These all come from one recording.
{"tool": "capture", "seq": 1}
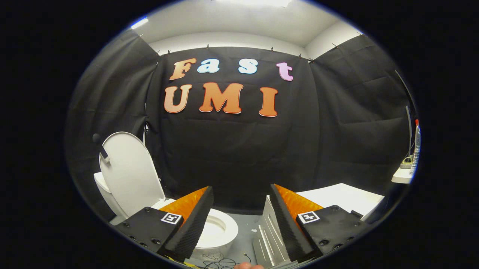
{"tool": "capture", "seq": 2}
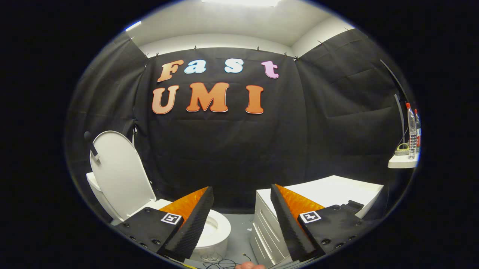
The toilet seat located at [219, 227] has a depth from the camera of 39 centimetres.
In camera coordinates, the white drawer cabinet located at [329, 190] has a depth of 44 centimetres.
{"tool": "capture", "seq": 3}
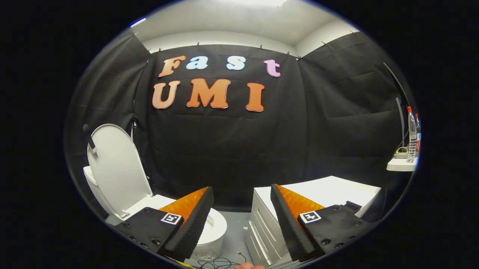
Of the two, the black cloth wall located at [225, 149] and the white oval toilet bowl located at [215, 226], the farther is the black cloth wall.
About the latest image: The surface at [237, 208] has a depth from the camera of 111 centimetres.
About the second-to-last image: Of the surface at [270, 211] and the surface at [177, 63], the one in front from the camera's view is the surface at [270, 211].
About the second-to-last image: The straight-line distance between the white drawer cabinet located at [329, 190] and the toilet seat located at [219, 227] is 55 centimetres.
